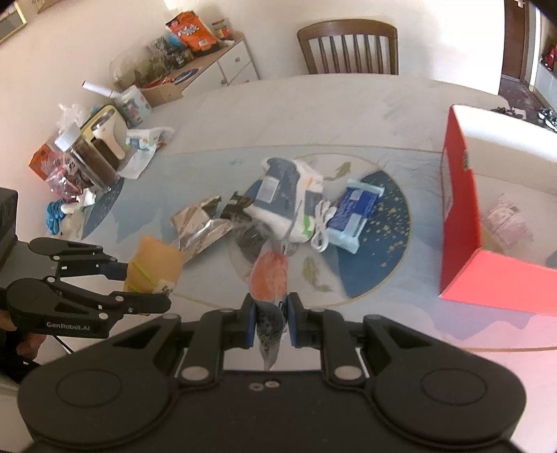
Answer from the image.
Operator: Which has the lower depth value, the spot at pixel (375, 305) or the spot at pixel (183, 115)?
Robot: Should be the spot at pixel (375, 305).
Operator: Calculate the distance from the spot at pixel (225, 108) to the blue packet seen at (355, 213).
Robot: About 14.9 inches, straight-line.
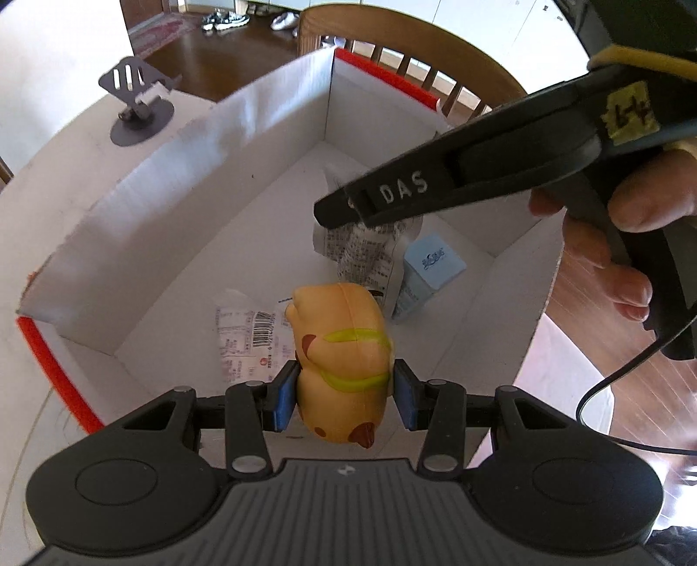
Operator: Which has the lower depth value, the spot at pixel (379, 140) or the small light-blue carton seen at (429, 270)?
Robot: Should be the small light-blue carton seen at (429, 270).
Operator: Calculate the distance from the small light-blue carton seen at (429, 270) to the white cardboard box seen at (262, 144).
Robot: About 5.9 inches, straight-line.
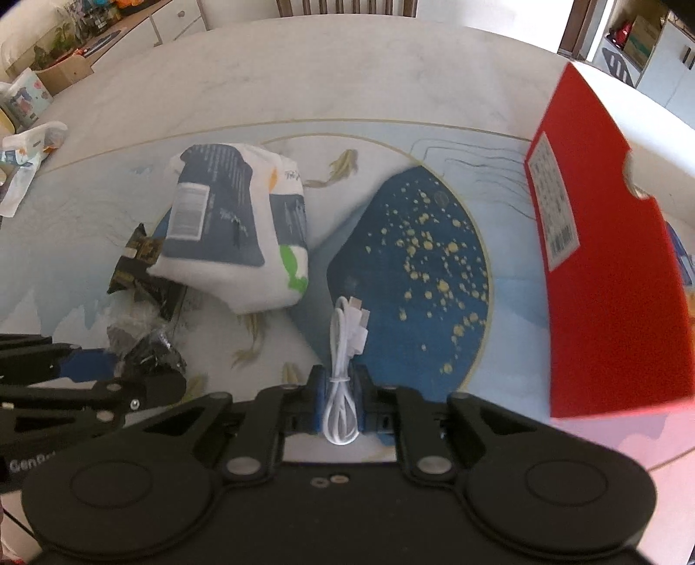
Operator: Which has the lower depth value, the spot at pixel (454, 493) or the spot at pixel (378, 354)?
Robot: Should be the spot at pixel (454, 493).
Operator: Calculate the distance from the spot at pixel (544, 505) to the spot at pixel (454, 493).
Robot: About 0.7 inches, straight-line.
